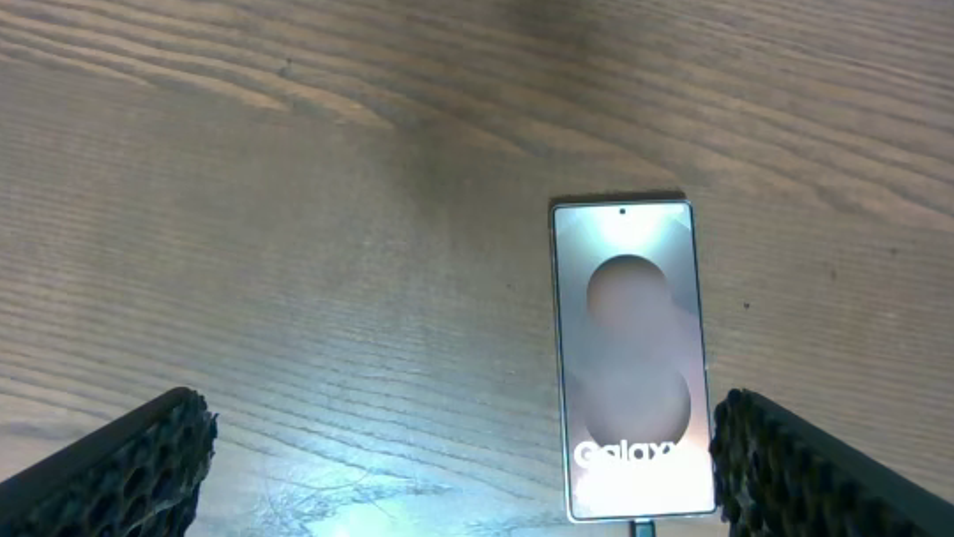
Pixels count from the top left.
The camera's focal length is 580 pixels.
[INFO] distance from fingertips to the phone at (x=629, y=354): 0.222 m
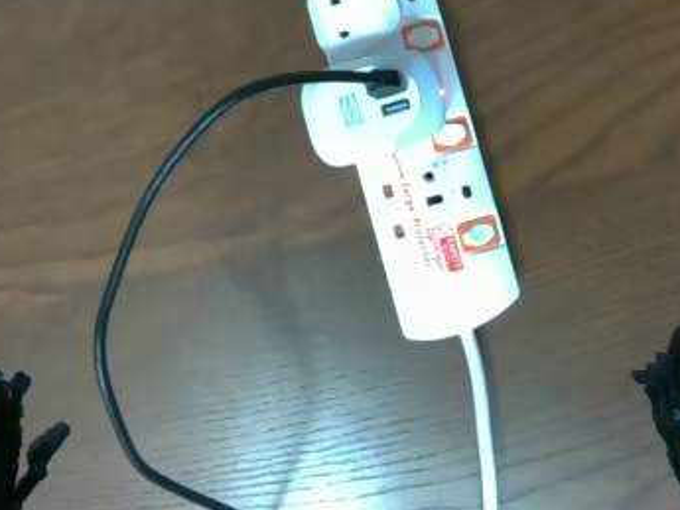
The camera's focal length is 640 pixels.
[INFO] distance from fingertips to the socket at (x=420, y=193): 0.251 m
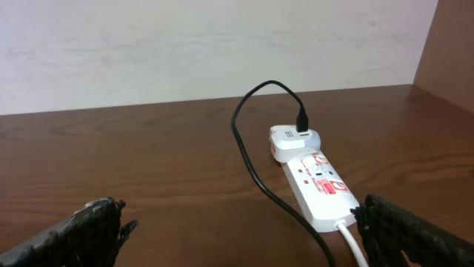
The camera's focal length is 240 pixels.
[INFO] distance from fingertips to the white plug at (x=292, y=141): 0.258 m
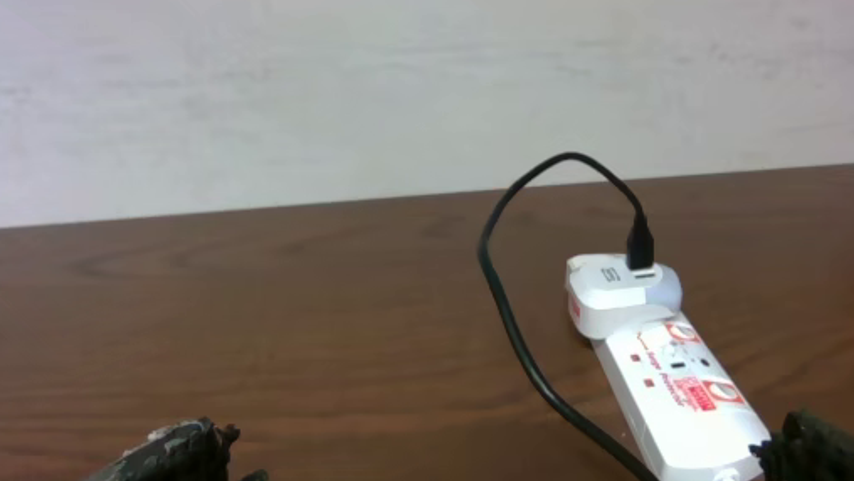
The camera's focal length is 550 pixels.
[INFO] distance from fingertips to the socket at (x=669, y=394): 0.225 m
